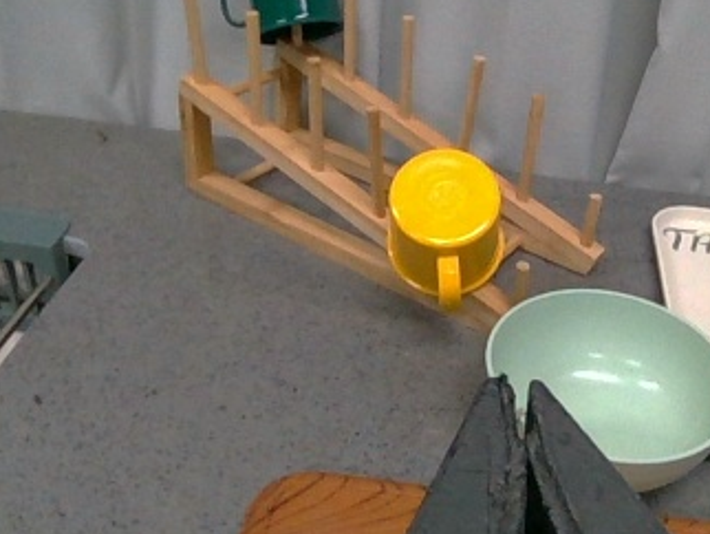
The extra depth of the spot at (490, 312) over the spot at (689, 457) is 15.4 cm.
The extra depth of the spot at (214, 292) over the spot at (545, 422) is 53.5 cm.
The extra depth of the spot at (510, 217) over the spot at (442, 215) is 14.0 cm.
From the look of it, the spot at (369, 29) is 73.2 cm from the camera.
Measured in 3D, the distance from the spot at (214, 292) to the spot at (545, 422) is 54.8 cm.
